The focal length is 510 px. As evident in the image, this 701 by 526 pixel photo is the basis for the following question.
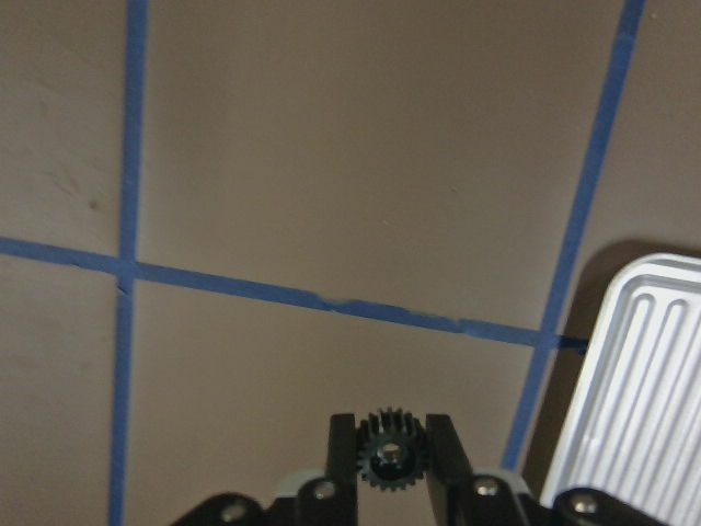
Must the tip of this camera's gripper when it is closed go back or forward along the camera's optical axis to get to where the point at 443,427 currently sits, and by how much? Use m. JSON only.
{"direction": "back", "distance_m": 0.020}

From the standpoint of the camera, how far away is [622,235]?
276mm

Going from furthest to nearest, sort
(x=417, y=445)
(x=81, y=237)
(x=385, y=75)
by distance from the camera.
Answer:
(x=81, y=237) → (x=385, y=75) → (x=417, y=445)

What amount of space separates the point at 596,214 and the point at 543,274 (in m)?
0.04

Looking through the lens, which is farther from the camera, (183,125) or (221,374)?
(221,374)

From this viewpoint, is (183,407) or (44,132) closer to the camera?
(44,132)

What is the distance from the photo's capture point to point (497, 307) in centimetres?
28.8

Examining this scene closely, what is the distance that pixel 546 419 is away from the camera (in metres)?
0.31

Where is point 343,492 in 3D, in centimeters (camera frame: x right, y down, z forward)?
(-0.2, 5.1, 11.3)

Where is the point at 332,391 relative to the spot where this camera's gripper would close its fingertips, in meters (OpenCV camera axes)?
(-0.024, 0.019, 0.143)

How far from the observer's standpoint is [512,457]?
1.035ft

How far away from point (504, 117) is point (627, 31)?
0.07m

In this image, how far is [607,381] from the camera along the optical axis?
300mm

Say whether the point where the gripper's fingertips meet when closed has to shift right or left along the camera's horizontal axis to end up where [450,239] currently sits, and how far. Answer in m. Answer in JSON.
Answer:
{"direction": "right", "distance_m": 0.041}

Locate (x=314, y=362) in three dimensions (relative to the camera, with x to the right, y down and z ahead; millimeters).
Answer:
(-22, 58, 298)

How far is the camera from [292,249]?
27.9 cm

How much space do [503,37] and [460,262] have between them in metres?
0.12

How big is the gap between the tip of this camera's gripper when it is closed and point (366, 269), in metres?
0.13

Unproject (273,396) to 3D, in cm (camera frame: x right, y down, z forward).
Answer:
(-4.7, 7.9, 30.4)

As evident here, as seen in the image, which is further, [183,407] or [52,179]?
[183,407]

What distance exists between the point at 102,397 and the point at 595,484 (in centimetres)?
30.8

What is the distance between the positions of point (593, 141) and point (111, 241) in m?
0.26

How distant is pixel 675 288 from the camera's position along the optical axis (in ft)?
0.93

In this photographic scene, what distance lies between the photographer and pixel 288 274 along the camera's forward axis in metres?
0.28

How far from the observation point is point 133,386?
0.30 metres

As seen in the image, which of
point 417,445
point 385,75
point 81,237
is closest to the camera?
point 417,445

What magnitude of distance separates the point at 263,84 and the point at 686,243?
9.50 inches
